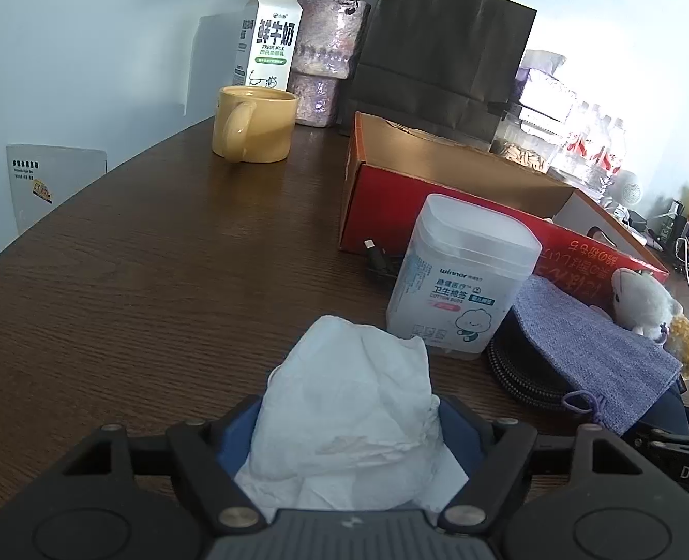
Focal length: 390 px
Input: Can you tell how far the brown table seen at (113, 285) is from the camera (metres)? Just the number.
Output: 0.209
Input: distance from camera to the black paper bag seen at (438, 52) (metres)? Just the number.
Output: 0.542
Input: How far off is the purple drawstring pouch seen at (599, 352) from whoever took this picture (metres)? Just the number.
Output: 0.198
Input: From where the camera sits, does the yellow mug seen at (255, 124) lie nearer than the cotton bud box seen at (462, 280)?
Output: no
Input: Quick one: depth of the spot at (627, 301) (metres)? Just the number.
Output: 0.237
